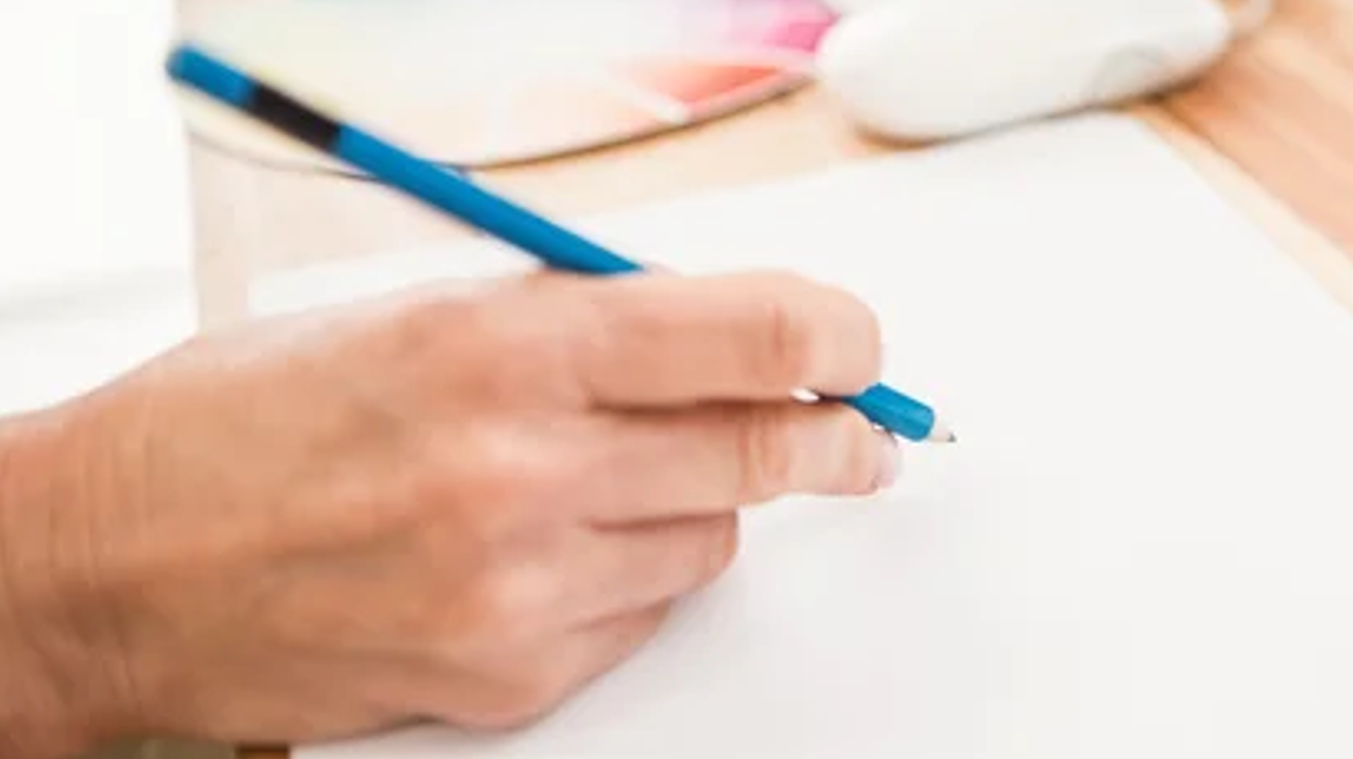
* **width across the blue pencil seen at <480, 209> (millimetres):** 7
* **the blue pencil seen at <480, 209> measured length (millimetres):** 166
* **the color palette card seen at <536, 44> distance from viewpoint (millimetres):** 765
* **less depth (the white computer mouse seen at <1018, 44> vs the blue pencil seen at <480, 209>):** blue pencil
